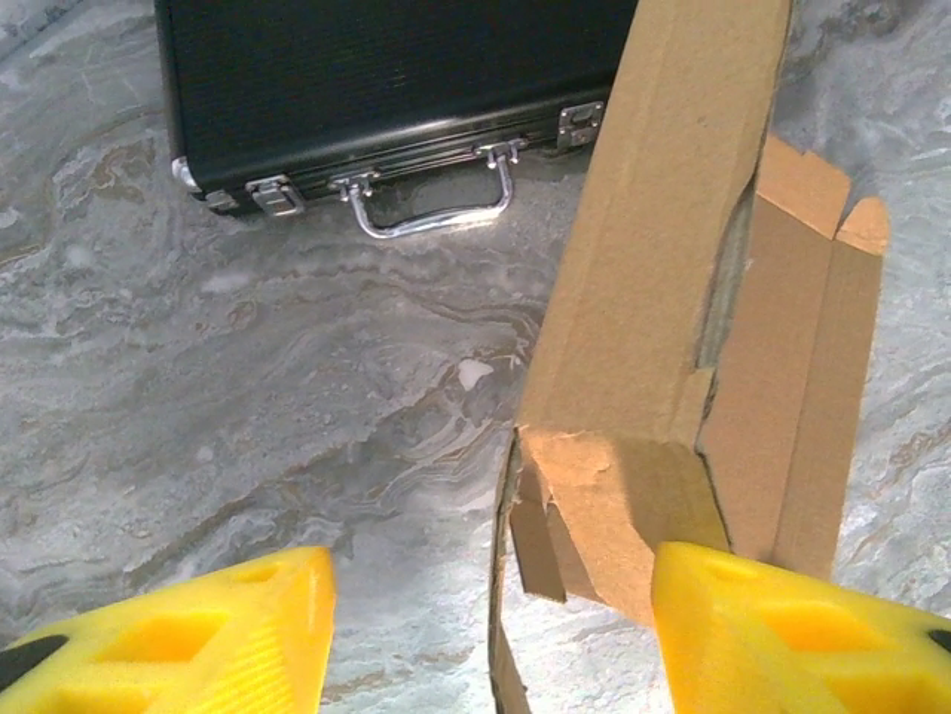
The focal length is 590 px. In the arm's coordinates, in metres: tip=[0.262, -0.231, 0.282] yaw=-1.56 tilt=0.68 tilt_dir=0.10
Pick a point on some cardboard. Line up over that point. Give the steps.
Cardboard: pixel (688, 412)
Going straight down, the gripper lands at: (523, 516)
Error right in the image ≈ 0.029 m
Error up in the image ≈ 0.024 m
Image right, in the arm's axes = (cos(yaw), sin(yaw)) = (cos(-1.56), sin(-1.56)) = (0.011, -1.000)
Image up, in the arm's axes = (-sin(yaw), cos(yaw)) = (1.000, 0.011)
Move = error right * image right + error up * image up = 0.029 * (0.011, -1.000) + 0.024 * (1.000, 0.011) = (0.024, -0.029) m
Goal = tip + move = (0.262, -0.231) + (0.024, -0.029) = (0.286, -0.260) m
Length of the move = sqrt(0.024^2 + (-0.029)^2) = 0.038 m
Lined up before moving (within 0.02 m)? 0.038 >= 0.02, so no
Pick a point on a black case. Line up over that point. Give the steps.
Black case: pixel (302, 100)
Going straight down, the gripper lands at: (523, 516)
Error right in the image ≈ -0.124 m
Error up in the image ≈ 0.238 m
Image right, in the arm's axes = (cos(yaw), sin(yaw)) = (cos(-1.56), sin(-1.56)) = (0.011, -1.000)
Image up, in the arm's axes = (-sin(yaw), cos(yaw)) = (1.000, 0.011)
Move = error right * image right + error up * image up = -0.124 * (0.011, -1.000) + 0.238 * (1.000, 0.011) = (0.237, 0.127) m
Goal = tip + move = (0.262, -0.231) + (0.237, 0.127) = (0.499, -0.104) m
Length of the move = sqrt(0.237^2 + 0.127^2) = 0.269 m
Lined up before moving (within 0.02 m)? 0.269 >= 0.02, so no
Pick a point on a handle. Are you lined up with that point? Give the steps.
Handle: pixel (354, 186)
Going straight down, the gripper lands at: (523, 516)
Error right in the image ≈ -0.102 m
Error up in the image ≈ 0.200 m
Image right, in the arm's axes = (cos(yaw), sin(yaw)) = (cos(-1.56), sin(-1.56)) = (0.011, -1.000)
Image up, in the arm's axes = (-sin(yaw), cos(yaw)) = (1.000, 0.011)
Move = error right * image right + error up * image up = -0.102 * (0.011, -1.000) + 0.200 * (1.000, 0.011) = (0.199, 0.104) m
Goal = tip + move = (0.262, -0.231) + (0.199, 0.104) = (0.461, -0.127) m
Length of the move = sqrt(0.199^2 + 0.104^2) = 0.225 m
Lined up (within 0.02 m)? 0.225 >= 0.02, so no
